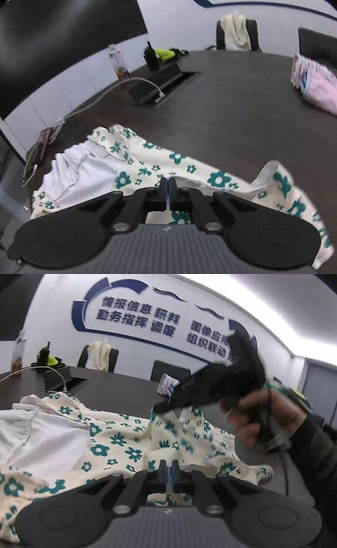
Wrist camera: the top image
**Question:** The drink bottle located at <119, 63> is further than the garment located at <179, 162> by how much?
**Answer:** 43.4 cm

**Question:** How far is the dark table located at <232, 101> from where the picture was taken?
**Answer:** 36.9 cm

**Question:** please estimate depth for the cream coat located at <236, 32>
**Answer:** 125.1 cm

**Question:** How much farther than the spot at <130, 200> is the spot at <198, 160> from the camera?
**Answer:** 17.8 cm

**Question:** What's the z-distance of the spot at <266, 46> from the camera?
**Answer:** 167.1 cm

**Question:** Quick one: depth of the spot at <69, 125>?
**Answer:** 56.0 cm

